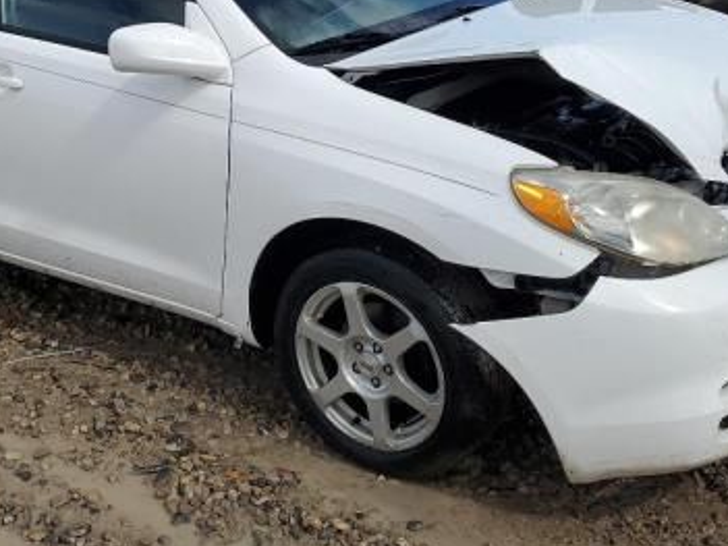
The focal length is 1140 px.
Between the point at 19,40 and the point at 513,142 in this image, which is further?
the point at 19,40

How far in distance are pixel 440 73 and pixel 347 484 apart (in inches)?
48.0

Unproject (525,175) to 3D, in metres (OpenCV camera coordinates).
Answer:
(0.40, -0.25, 2.87)

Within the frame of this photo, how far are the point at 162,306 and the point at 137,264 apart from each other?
0.52 ft

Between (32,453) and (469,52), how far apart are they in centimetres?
182

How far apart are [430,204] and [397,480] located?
0.88 m

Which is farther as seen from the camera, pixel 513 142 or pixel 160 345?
pixel 160 345

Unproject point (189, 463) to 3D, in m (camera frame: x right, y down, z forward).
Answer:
(-0.53, 0.58, 3.47)

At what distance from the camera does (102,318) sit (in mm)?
4453

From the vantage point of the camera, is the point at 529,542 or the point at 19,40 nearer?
the point at 529,542

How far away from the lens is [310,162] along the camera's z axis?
3.13m

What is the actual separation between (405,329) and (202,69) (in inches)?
37.1

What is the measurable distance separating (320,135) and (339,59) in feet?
1.10

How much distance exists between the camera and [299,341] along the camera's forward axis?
3.35m

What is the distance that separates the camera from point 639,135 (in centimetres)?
338

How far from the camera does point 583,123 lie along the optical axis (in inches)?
135

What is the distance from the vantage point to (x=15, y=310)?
4555 mm

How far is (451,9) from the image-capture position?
152 inches

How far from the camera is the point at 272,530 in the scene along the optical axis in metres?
3.15

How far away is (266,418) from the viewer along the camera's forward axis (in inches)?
146

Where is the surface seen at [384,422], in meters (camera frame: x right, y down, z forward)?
(0.06, 0.42, 3.30)
